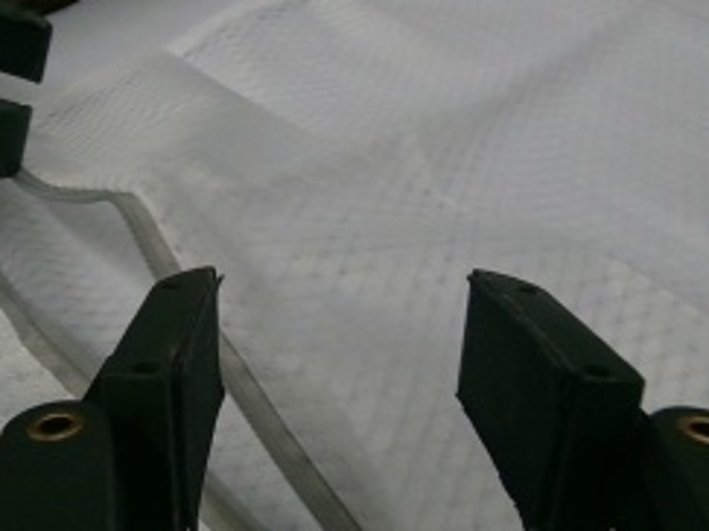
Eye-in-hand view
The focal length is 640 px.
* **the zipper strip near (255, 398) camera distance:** 16.1 cm
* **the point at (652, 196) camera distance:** 23.0 cm
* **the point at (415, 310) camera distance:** 18.2 cm
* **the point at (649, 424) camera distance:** 7.2 cm
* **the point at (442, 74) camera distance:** 27.9 cm
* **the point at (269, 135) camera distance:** 24.4 cm
